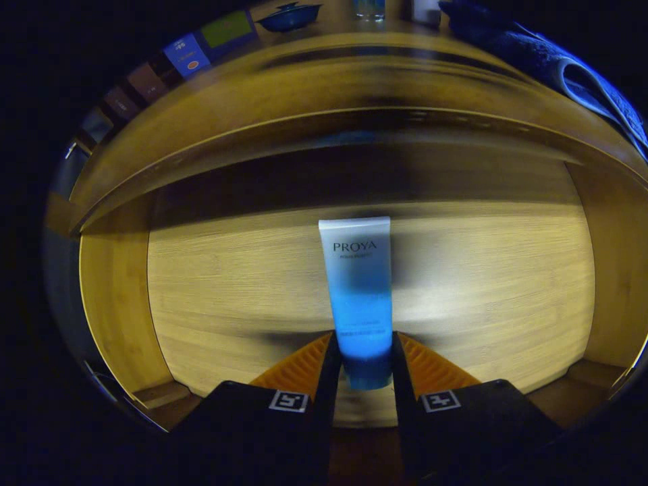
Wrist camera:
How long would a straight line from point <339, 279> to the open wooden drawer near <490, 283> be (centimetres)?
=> 12.1 centimeters
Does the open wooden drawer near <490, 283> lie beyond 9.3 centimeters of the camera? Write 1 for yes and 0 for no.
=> 1
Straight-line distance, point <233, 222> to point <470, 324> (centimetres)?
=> 21.7 centimeters
